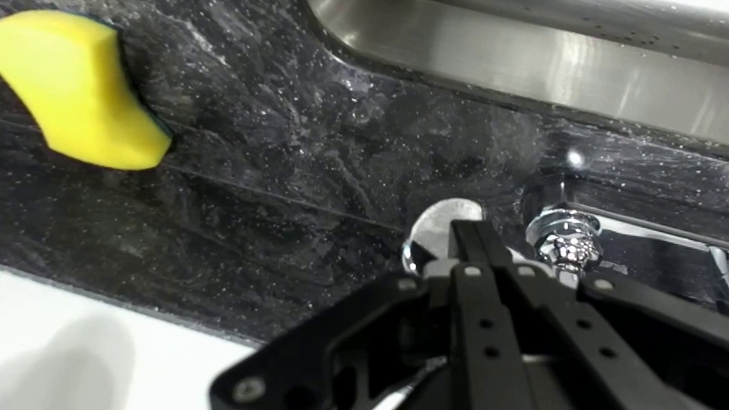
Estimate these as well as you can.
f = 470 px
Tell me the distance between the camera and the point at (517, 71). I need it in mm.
Approx. 271 millimetres

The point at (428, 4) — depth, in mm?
Approx. 301 millimetres

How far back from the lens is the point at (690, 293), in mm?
Approx. 294 millimetres

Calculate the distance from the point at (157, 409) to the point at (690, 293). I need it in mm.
Approx. 326 millimetres

